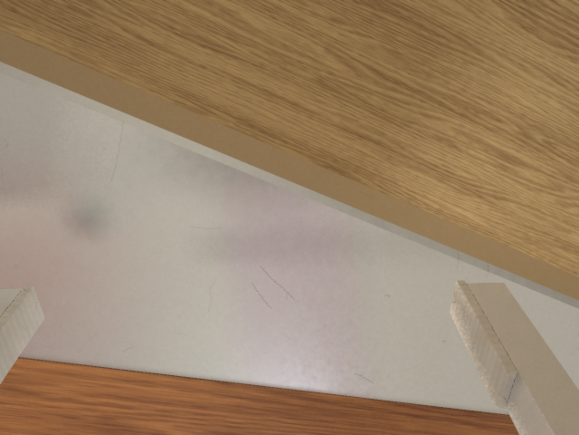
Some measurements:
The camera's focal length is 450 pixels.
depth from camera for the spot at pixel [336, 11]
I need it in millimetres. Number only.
750

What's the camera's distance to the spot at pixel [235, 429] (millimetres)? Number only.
173

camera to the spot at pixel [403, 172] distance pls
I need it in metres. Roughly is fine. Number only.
0.88

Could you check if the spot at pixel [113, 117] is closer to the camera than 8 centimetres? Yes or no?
No

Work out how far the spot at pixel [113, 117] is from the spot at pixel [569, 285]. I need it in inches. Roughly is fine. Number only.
6

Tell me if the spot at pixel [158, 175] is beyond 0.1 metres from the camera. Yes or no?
Yes

